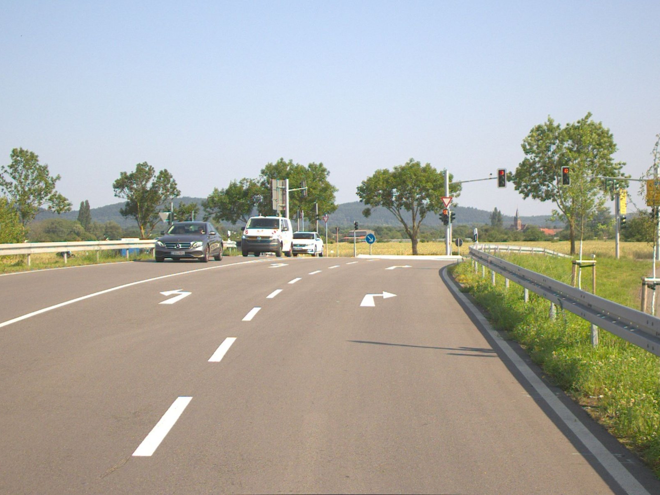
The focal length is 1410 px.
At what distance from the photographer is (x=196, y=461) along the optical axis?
29.3 feet

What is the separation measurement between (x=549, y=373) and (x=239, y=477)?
6.64 m

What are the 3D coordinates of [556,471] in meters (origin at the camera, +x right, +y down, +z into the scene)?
(1.39, 1.37, 8.70)

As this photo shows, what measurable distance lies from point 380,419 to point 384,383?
8.10 ft

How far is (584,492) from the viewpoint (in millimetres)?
8120

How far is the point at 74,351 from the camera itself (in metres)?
16.0

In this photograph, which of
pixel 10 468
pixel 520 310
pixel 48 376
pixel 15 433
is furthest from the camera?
pixel 520 310

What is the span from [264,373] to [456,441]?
14.1 ft

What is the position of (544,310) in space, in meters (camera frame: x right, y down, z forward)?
(3.12, 0.91, 20.51)

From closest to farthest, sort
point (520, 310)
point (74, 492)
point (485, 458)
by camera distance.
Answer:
point (74, 492) → point (485, 458) → point (520, 310)

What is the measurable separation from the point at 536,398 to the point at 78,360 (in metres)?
5.16

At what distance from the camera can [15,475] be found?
8.27m

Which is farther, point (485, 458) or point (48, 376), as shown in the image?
point (48, 376)

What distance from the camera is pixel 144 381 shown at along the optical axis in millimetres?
13203

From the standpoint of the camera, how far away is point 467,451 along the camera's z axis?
9.47 m

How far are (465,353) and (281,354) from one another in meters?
2.16

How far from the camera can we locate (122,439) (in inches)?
390

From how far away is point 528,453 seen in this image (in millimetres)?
9548

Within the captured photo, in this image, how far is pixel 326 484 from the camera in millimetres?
8264

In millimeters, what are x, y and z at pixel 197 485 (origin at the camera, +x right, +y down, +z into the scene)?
(-765, 1360, 8152)

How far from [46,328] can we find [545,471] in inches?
459

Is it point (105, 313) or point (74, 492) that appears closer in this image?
point (74, 492)

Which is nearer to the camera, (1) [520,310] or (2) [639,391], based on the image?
(2) [639,391]
